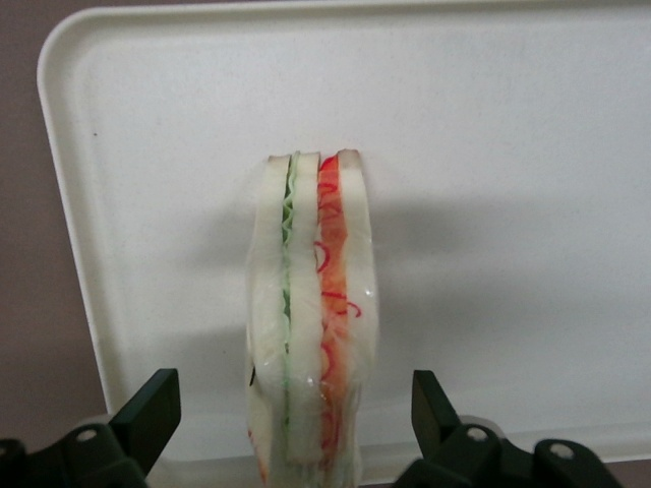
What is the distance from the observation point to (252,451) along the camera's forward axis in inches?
9.63

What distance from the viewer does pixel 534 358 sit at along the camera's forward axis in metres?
0.240

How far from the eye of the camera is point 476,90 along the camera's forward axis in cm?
19.9

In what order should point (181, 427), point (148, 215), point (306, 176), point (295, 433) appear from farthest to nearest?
point (181, 427) > point (148, 215) > point (306, 176) > point (295, 433)

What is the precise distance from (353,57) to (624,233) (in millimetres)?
180

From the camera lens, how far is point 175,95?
19.2 cm

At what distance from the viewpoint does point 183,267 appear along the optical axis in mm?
214

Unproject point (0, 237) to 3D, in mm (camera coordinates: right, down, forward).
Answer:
(-172, -6, 206)

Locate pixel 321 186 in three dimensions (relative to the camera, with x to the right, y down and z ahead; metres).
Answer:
(-0.003, -0.028, 0.179)

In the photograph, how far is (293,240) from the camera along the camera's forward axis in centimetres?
15.5

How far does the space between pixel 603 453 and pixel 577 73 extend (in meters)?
0.235

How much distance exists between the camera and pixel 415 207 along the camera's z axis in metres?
0.213

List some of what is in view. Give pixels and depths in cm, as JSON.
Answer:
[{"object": "sandwich", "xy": [310, 306], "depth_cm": 13.9}, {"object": "tray", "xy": [508, 153], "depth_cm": 20.8}]

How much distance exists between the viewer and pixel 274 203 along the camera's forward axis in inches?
6.84

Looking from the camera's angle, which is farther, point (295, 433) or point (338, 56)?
point (338, 56)

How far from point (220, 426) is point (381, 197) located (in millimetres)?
167

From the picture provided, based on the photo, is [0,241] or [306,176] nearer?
[306,176]

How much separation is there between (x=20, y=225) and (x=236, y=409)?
155 millimetres
